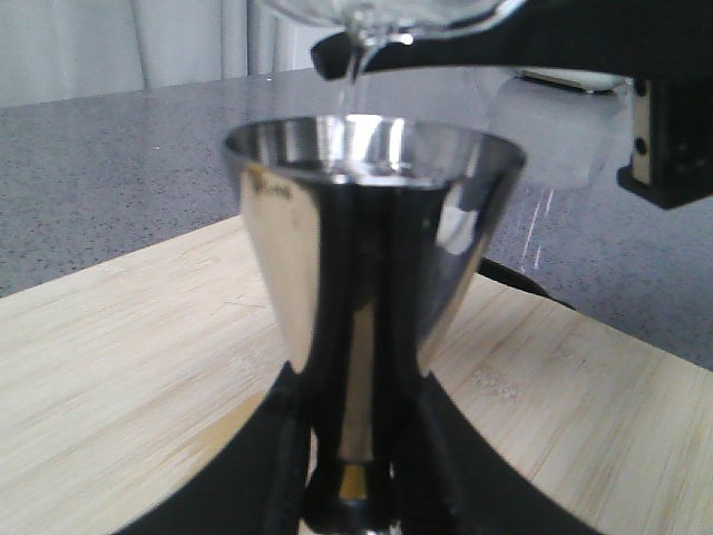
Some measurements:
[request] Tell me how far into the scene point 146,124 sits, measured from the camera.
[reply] approx. 53 centimetres
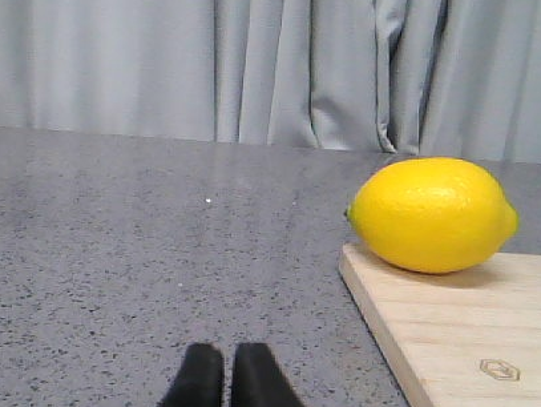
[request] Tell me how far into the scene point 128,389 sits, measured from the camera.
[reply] approx. 28 centimetres
